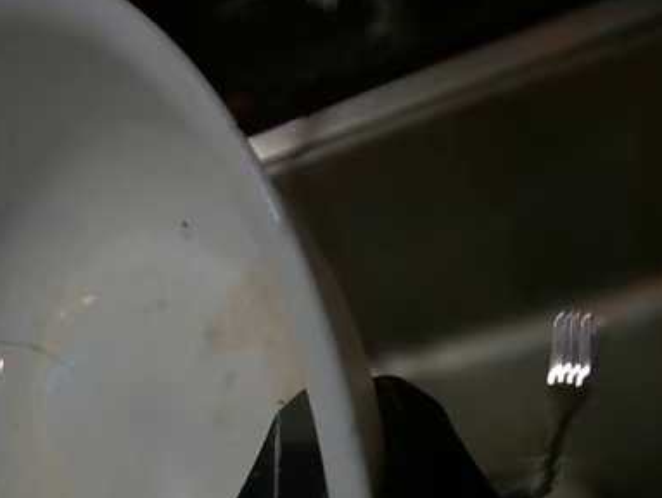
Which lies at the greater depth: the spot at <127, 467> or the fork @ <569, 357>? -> the fork @ <569, 357>
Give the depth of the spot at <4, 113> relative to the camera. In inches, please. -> 4.5 inches
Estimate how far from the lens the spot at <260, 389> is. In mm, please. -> 116 millimetres
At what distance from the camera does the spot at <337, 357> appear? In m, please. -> 0.067 metres
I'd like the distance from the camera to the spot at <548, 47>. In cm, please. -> 40.2 centimetres
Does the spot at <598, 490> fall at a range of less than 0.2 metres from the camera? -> no
